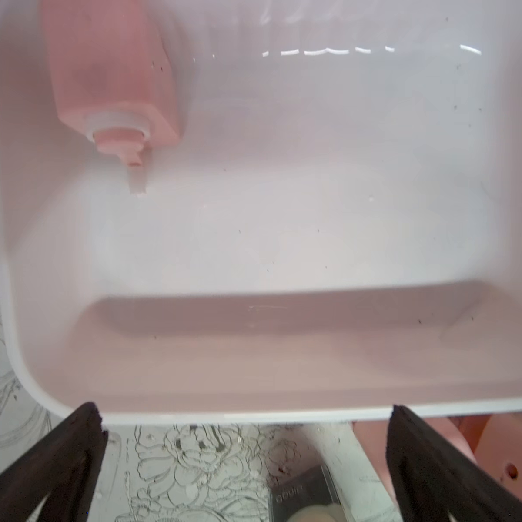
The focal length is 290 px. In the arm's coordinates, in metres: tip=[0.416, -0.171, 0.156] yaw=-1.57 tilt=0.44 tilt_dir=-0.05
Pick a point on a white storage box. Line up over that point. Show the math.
White storage box: pixel (365, 249)
Going straight down, the gripper lands at: (242, 318)
Offset right in the image ≈ 0.096 m
Offset up in the image ≈ 0.051 m
Image right, in the arm's axes = (cos(yaw), sin(yaw)) = (cos(-1.57), sin(-1.57)) = (0.001, -1.000)
Image up, in the arm's axes = (-sin(yaw), cos(yaw)) = (1.000, 0.001)
Move = offset right · image right + offset up · image up = 0.096 · (0.001, -1.000) + 0.051 · (1.000, 0.001) = (0.051, -0.096) m
New position = tip + move = (0.416, -0.171) + (0.051, -0.096) = (0.467, -0.267) m
Distance to move = √(0.051² + (-0.096)²) = 0.109 m
Lined up already (within 0.02 m)? 0.109 ≥ 0.02, so no
